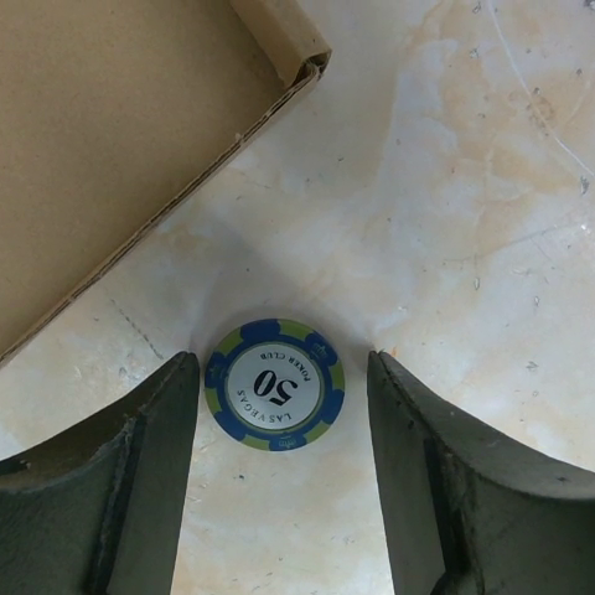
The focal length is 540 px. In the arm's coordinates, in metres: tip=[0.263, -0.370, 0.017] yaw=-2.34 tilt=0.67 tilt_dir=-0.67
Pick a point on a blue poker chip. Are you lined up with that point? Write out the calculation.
Blue poker chip: at (274, 377)
Where the gripper would land if lowered vertically: (282, 364)
Offset right in the image ≈ -0.001 m
Offset up in the image ≈ -0.004 m
Image right, in the arm's axes = (cos(yaw), sin(yaw)) = (cos(-2.34), sin(-2.34)) = (-0.696, -0.718)
Image up, in the arm's axes = (-sin(yaw), cos(yaw)) = (0.718, -0.696)
Move = offset right × image right + offset up × image up = -0.001 × (-0.696, -0.718) + (-0.004) × (0.718, -0.696) = (-0.002, 0.004) m
Goal = tip + move = (0.263, -0.370) + (-0.002, 0.004) = (0.261, -0.366) m
Distance to move = √((-0.002)² + 0.004²) = 0.004 m
Lined up (within 0.02 m)? 0.004 < 0.02, so yes
